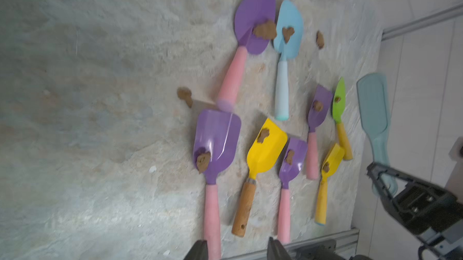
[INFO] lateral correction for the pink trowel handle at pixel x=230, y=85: Left 11 millimetres.
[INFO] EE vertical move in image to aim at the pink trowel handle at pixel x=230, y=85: Up.
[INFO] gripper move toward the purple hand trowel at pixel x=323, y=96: Right 195 millimetres, then up 8 millimetres, then forward 341 millimetres.
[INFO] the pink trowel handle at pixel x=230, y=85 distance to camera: 244 millimetres.
